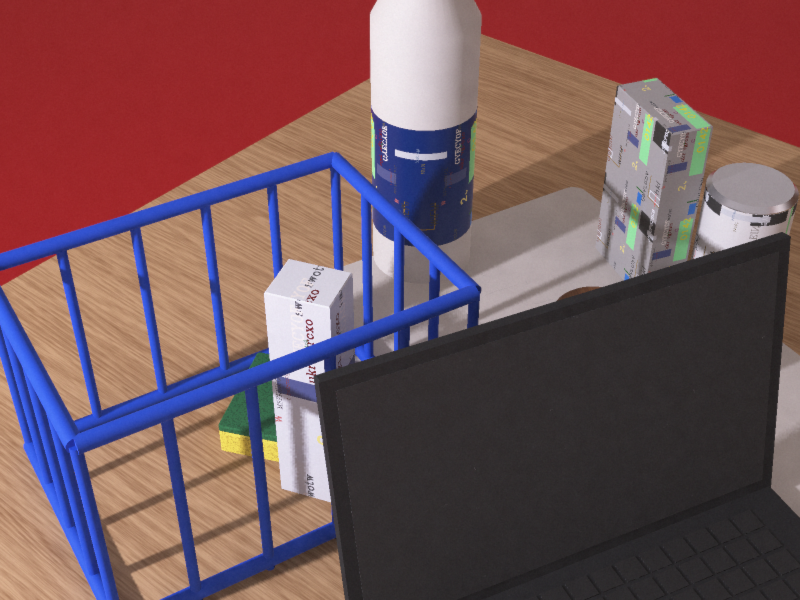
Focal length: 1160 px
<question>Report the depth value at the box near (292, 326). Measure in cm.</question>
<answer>73.5</answer>
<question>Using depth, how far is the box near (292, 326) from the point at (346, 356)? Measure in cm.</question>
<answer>5.1</answer>
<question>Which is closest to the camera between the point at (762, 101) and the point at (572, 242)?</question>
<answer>point at (572, 242)</answer>
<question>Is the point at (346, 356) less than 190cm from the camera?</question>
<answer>Yes</answer>
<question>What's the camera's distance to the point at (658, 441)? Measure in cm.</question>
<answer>75.9</answer>
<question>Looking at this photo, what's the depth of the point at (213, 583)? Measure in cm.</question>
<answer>75.9</answer>
